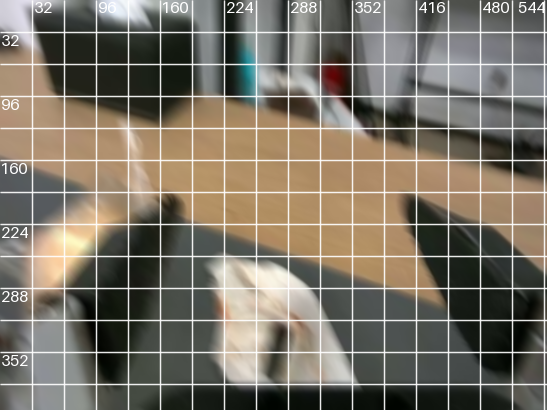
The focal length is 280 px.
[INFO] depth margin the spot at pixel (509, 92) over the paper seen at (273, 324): 1853 millimeters
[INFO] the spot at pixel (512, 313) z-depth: 72 millimeters
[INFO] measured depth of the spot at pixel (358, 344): 219 millimeters
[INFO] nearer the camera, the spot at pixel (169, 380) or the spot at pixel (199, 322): The spot at pixel (169, 380)
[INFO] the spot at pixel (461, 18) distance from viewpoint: 1941 millimeters
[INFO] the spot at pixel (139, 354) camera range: 195 millimeters
